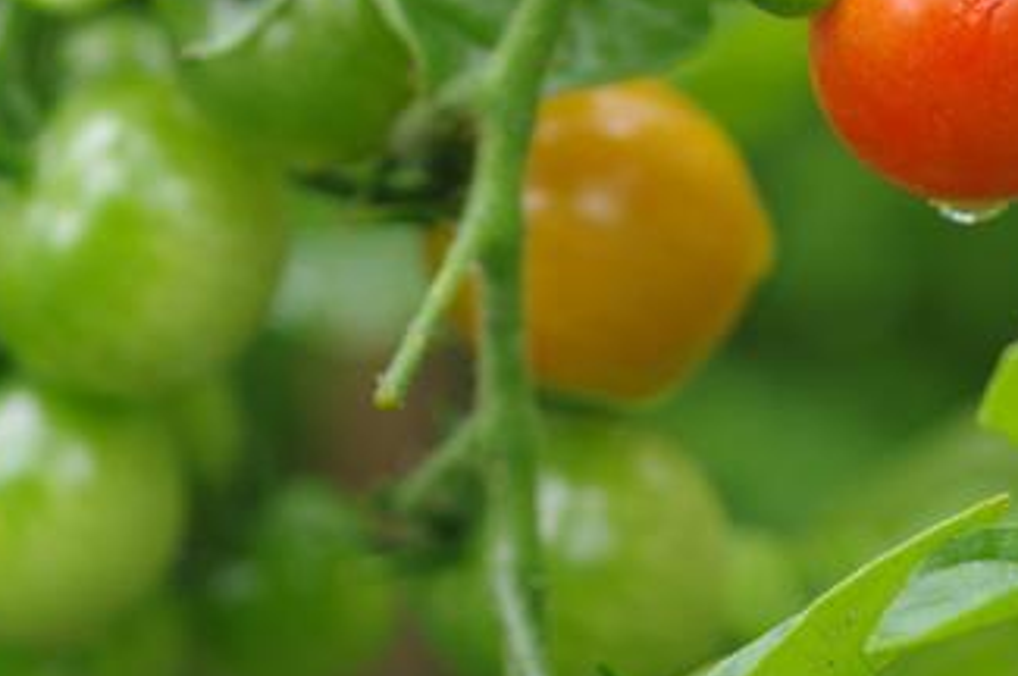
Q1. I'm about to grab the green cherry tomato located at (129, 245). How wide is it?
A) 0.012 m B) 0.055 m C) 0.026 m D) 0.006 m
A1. C

